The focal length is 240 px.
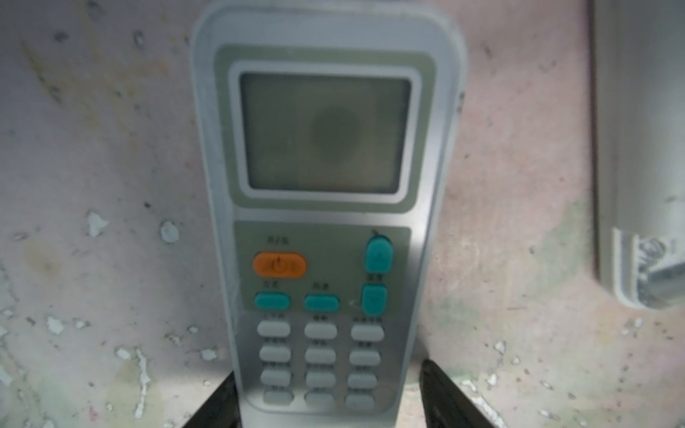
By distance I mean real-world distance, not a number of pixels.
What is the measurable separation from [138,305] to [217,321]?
0.03 meters

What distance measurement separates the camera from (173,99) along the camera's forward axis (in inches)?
2.54

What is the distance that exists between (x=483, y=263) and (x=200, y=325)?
0.10 metres

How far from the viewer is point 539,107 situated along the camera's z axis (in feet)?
0.21

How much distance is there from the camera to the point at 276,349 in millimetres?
73

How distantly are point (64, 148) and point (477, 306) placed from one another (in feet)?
0.45

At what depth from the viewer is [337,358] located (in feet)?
0.24

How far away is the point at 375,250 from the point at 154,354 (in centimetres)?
9.8

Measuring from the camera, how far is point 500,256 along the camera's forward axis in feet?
0.26

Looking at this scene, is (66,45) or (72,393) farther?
(72,393)

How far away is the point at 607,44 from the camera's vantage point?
0.06 meters

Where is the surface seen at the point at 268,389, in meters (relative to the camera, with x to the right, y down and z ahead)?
(-0.021, 0.048, 0.079)

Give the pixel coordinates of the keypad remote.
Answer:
[322,222]

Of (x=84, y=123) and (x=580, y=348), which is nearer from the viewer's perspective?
(x=84, y=123)

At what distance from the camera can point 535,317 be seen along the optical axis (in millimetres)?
86

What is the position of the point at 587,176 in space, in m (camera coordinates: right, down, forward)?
(0.073, -0.015, 0.069)

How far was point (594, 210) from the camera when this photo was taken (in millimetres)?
72
